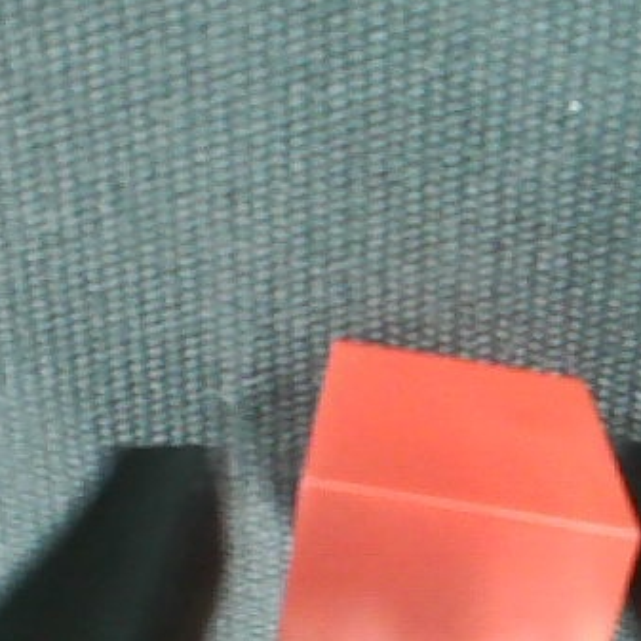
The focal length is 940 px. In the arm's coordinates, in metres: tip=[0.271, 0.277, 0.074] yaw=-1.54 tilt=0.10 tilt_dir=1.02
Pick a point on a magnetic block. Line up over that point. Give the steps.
Magnetic block: at (470, 535)
Spot straight below the gripper: (407, 484)
Gap right in the image: about 0.007 m
Gap up in the image: about 0.011 m, ignoring height (the point only appears below the landing spot because of the viewpoint)
Image right, in the arm's axes = (cos(yaw), sin(yaw)) = (cos(-1.54), sin(-1.54)) = (0.031, -1.000)
Image up, in the arm's axes = (-sin(yaw), cos(yaw)) = (1.000, 0.031)
Move = gap right * image right + gap up * image up = 0.007 * (0.031, -1.000) + 0.011 * (1.000, 0.031) = (0.011, -0.007) m
New position = tip + move = (0.271, 0.277) + (0.011, -0.007) = (0.282, 0.270) m
Length of the move = sqrt(0.011^2 + (-0.007)^2) = 0.013 m
Lined up to begin with (within 0.02 m)? 0.013 < 0.02, so yes
